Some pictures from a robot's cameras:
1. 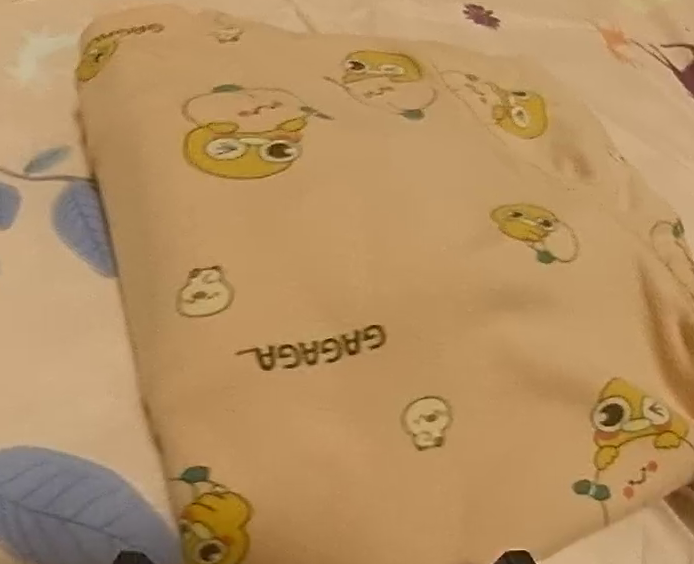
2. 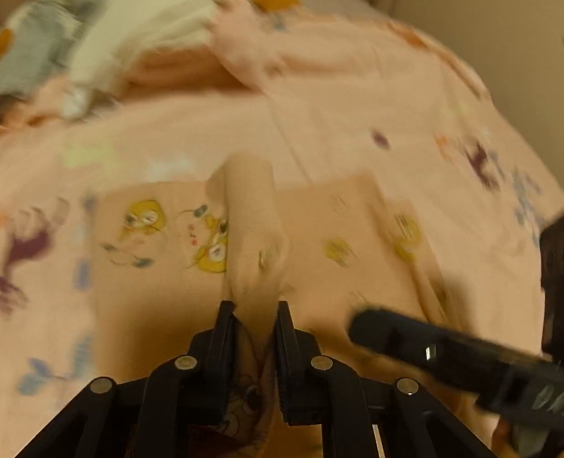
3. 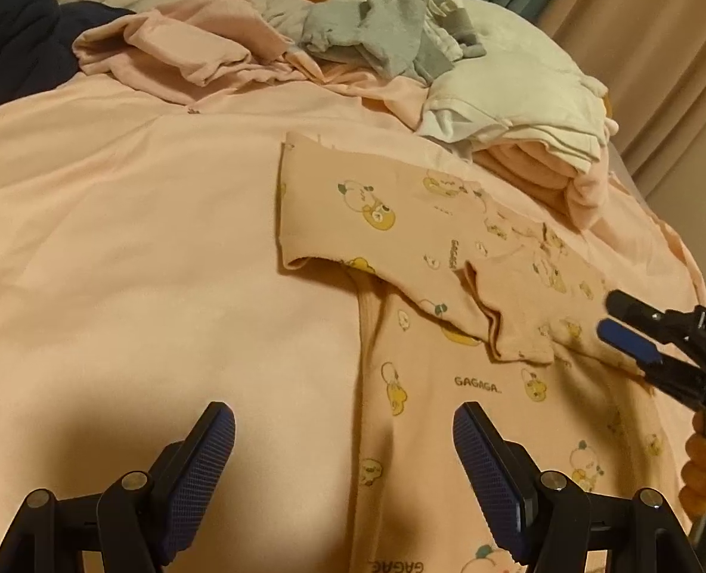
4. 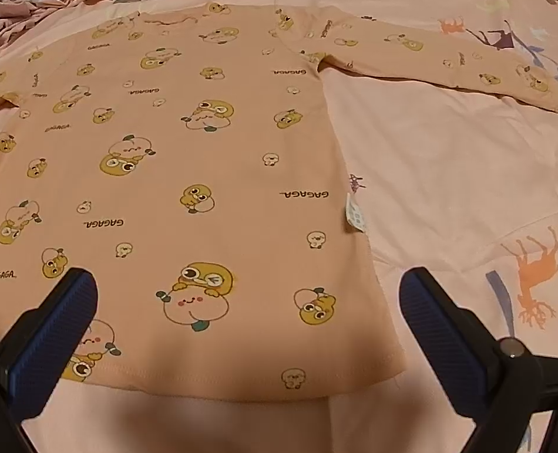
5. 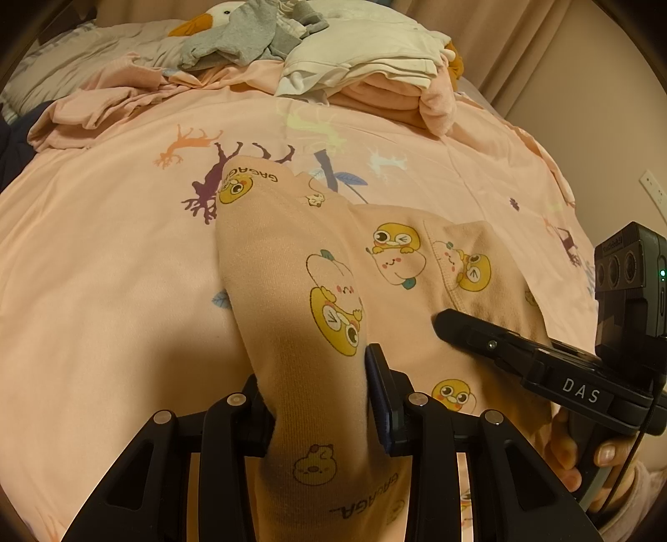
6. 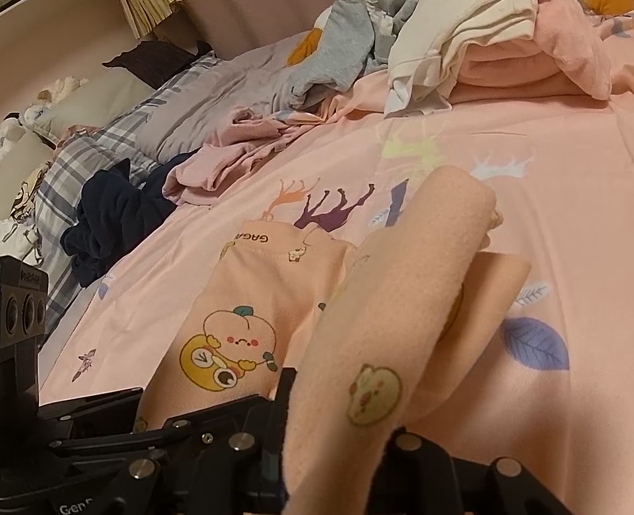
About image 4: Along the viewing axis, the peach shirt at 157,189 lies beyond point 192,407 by 3 in.
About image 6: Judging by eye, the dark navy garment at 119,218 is 19 in from the camera.
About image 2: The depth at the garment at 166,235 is 8 in.
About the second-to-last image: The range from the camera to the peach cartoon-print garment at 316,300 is 4 in.
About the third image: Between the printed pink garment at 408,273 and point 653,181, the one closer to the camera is the printed pink garment at 408,273.
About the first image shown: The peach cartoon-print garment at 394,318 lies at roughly 6 in from the camera.
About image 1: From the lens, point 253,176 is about 7 in away.
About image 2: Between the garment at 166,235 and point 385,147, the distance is 10 in.
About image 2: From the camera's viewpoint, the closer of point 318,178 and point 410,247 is point 410,247.
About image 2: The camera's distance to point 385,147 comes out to 13 in.
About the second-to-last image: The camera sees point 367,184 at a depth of 9 in.
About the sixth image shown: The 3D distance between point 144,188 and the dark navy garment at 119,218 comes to 4 in.
